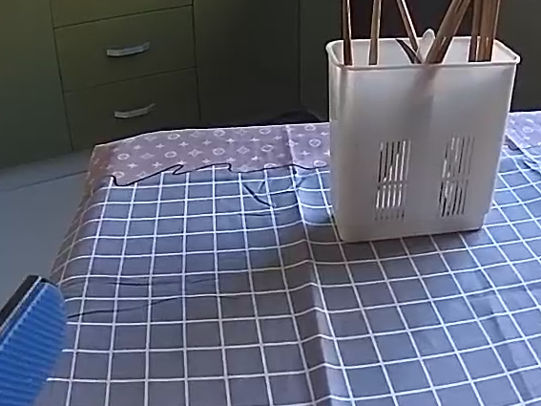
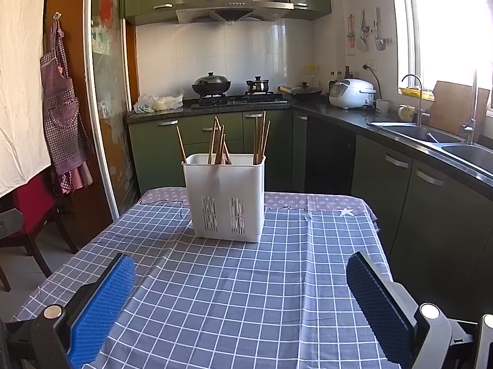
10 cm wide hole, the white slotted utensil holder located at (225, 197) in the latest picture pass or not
No.
